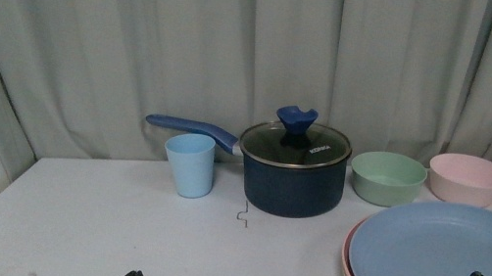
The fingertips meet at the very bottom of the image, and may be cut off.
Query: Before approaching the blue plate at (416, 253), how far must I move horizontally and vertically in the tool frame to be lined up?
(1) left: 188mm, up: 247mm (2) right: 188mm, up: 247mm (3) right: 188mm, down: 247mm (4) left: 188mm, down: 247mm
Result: 3
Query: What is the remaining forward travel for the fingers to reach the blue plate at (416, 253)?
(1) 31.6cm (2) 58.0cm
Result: 1
